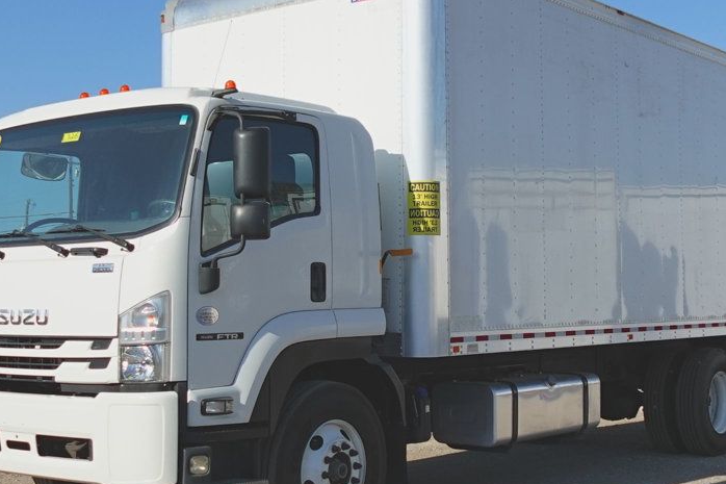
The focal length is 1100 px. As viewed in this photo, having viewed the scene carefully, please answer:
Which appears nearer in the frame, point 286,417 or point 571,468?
point 286,417

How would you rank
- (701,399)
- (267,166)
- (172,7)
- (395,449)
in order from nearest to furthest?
(267,166), (395,449), (172,7), (701,399)

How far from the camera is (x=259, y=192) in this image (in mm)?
6014

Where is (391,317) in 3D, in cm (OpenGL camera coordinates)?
(20, -52, -753)

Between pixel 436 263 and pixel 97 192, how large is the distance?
7.83 ft

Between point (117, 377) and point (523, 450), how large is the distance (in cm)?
655

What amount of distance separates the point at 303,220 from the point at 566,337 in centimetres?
303

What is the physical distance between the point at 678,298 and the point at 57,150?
20.1 feet

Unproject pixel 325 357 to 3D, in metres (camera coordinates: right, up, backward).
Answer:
(-0.24, -0.72, -6.87)

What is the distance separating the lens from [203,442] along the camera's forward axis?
6150 millimetres

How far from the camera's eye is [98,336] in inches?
237

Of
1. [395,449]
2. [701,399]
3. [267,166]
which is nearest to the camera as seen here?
[267,166]

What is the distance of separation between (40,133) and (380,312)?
8.14ft

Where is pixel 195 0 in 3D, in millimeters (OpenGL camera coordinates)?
(-1359, 1952, -8894)

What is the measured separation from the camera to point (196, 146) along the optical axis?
6.22 m

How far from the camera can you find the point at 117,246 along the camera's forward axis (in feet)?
20.0

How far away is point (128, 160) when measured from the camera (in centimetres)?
642

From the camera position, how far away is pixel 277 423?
6570 mm

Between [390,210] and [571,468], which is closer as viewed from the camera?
[390,210]

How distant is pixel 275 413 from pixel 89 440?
110cm

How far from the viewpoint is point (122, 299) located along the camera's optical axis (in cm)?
598

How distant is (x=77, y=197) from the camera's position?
6520mm

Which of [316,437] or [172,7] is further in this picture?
[172,7]
